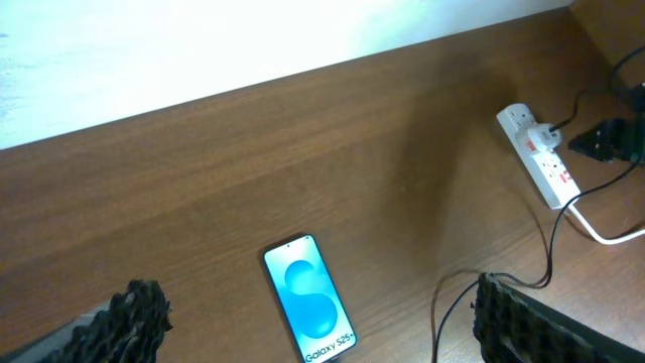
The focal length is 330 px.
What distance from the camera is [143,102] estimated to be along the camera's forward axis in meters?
0.448

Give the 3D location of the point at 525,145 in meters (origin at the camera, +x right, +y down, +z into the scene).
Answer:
(0.367, -0.067, 0.591)

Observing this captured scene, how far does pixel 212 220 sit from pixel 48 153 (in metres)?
0.226

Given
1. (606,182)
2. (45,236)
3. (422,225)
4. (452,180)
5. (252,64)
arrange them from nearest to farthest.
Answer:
(45,236) → (252,64) → (422,225) → (452,180) → (606,182)

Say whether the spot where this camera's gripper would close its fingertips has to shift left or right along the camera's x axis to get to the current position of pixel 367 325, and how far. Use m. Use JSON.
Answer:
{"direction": "right", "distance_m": 0.061}

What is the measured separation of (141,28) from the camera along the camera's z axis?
34.5 centimetres

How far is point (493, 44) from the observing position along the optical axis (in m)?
0.706

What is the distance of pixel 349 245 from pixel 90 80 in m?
0.387

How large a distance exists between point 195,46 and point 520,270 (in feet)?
1.943

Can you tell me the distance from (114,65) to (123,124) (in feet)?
0.356

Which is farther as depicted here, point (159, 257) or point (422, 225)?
point (422, 225)

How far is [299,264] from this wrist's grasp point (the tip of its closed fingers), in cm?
35.9

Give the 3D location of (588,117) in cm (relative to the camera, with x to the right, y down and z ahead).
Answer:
(57.9, -14.2, 70.9)

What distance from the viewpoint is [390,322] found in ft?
1.500

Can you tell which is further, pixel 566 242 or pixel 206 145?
pixel 566 242

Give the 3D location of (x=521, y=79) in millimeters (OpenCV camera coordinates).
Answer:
(423, -221, 693)

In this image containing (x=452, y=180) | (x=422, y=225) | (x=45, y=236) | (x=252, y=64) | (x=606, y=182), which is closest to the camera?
(x=45, y=236)

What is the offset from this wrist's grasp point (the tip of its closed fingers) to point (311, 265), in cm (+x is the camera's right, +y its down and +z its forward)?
(-1.5, 8.0, 35.3)

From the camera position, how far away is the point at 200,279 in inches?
16.41

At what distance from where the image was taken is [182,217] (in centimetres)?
43.7

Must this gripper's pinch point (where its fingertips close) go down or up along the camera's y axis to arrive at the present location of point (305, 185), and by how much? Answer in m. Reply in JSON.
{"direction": "up", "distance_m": 0.030}

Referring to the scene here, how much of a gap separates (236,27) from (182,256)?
29.7 cm

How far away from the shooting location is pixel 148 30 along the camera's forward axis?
0.350 meters

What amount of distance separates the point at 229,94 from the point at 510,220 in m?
0.517

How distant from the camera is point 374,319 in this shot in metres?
0.453

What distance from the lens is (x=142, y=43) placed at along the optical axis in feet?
1.190
